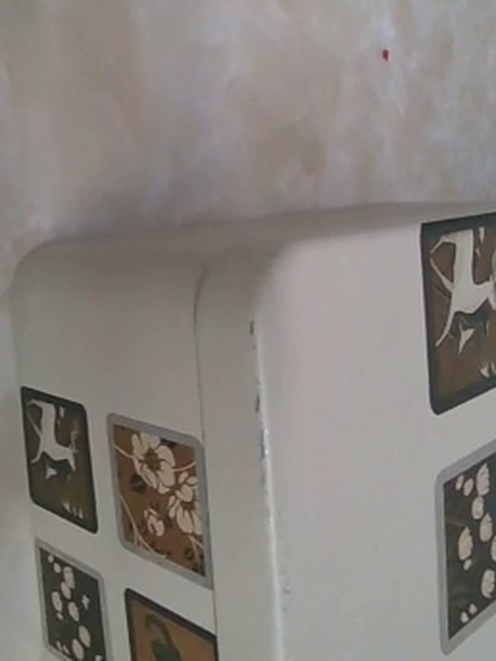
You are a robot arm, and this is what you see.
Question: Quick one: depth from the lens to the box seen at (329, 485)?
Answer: 138 millimetres

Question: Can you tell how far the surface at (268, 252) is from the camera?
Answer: 129 millimetres

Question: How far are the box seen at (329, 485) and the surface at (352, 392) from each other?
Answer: 17 millimetres

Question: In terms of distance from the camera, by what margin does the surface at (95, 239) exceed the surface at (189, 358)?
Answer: 52 millimetres

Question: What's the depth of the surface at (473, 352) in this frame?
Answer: 171 millimetres

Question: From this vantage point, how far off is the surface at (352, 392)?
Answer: 141 millimetres

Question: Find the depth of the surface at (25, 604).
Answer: 192 millimetres

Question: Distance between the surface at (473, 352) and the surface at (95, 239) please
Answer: 94 millimetres

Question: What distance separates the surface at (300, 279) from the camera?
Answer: 130 millimetres

